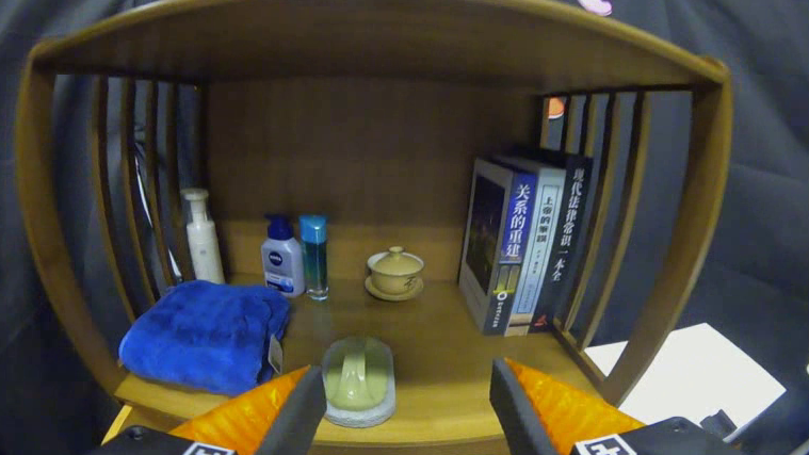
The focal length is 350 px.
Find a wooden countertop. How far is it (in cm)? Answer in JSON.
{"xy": [440, 347], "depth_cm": 42.2}
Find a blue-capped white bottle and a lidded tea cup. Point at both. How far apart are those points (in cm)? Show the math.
Blue-capped white bottle: at (280, 256), depth ≈ 48.6 cm
Lidded tea cup: at (394, 273), depth ≈ 49.8 cm
Offset in the image plane ≈ 16.9 cm
Depth offset = 49.8 - 48.6 = 1.2 cm
Straight-line distance = √(offset in the image plane² + depth offset²) = √(16.9² + 1.2²) = 16.9 cm
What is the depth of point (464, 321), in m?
0.485
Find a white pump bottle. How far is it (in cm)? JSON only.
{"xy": [204, 239], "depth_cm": 45.1}
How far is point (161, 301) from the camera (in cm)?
34.6
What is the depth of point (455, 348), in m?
0.419
